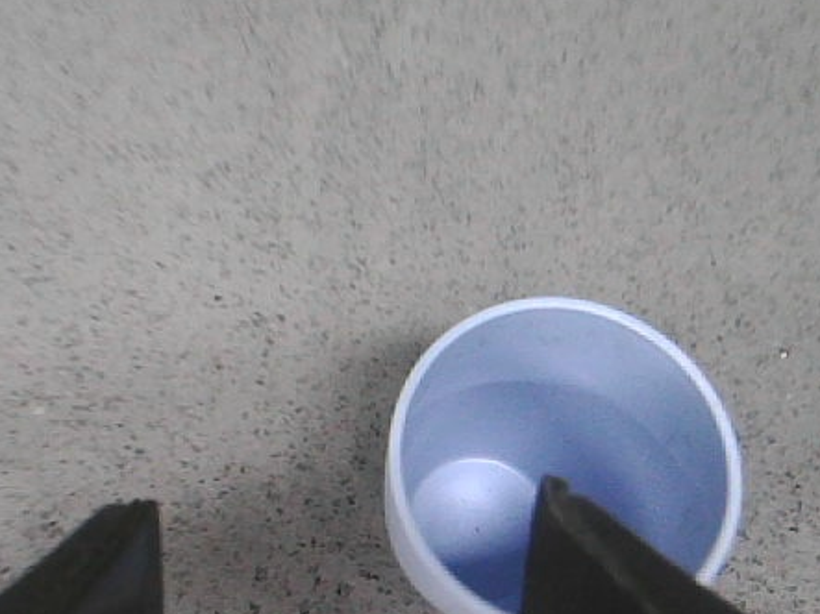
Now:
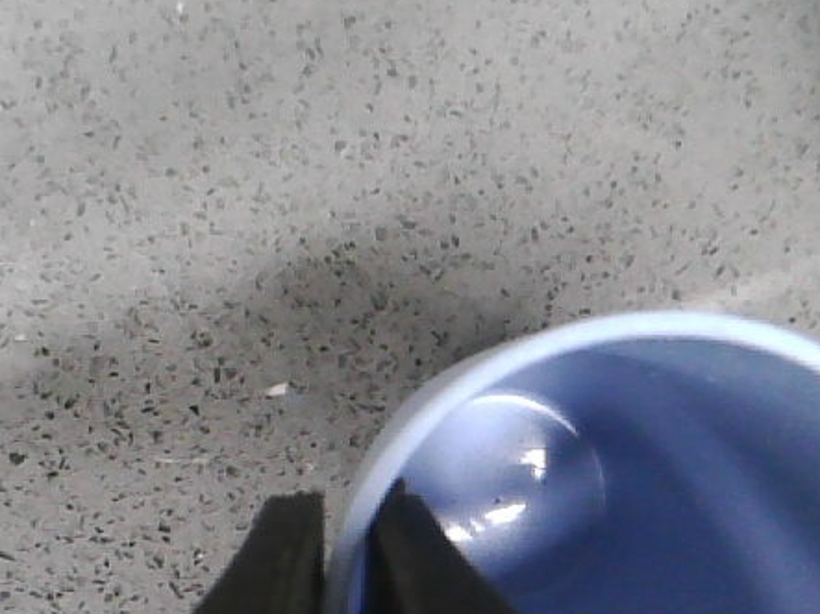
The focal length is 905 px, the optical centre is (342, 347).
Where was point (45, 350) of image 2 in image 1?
[634, 279]
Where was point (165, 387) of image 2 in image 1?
[703, 321]
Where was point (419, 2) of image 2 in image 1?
out of view
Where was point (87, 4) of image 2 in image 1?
[694, 105]
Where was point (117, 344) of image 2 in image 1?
[678, 289]
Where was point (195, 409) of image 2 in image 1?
[720, 339]
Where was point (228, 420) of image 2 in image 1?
[740, 352]
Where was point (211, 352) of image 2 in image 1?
[736, 310]
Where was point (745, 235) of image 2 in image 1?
out of view
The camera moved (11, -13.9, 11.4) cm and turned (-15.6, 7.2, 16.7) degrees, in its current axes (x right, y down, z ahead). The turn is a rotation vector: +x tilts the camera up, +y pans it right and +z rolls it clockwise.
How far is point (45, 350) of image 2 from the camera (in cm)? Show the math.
Match in image 1: (634, 279)
Lens distortion: small
Without the rotation = (634, 279) rotated by (15.6, -7.2, -16.7) degrees = (460, -41)
Disparity in x = 460 - 45 = 415 px
Pixels from centre = 460 - 342 = 118 px
Depth = (focal length · move right - pixels from centre · move ahead) / disparity = (905 · 11 - 118 · 11.4) / 415 = (9955 - 1345.2) / 415 = 8609.8 / 415 = 20.7 cm
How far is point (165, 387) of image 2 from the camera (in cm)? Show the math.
Match in image 1: (703, 321)
Lens distortion: small
Without the rotation = (703, 321) rotated by (15.6, -7.2, -16.7) degrees = (536, -15)
Disparity in y = -15 - 387 = -402 px
Pixels from centre = -15 - 347 = -362 px
Depth = (focal length · move down - pixels from centre · move ahead) / disparity = (905 · (-13.9) - (-362) · 11.4) / (-402) = (-12579.5 - (-4126.8)) / (-402) = -8452.7 / (-402) = 21.0 cm
